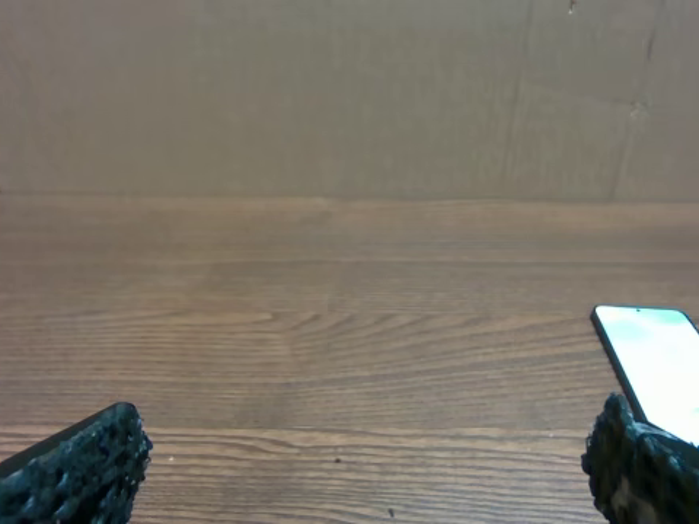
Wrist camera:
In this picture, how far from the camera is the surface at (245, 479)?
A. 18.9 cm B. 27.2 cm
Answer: B.
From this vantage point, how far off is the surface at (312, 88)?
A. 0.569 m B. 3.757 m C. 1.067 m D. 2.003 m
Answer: A.
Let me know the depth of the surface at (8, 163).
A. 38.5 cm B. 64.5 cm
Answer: B.
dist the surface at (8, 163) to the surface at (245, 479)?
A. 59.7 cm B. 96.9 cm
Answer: A.
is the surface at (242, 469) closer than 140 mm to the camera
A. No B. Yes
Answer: A.
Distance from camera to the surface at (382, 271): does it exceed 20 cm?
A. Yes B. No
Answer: A.
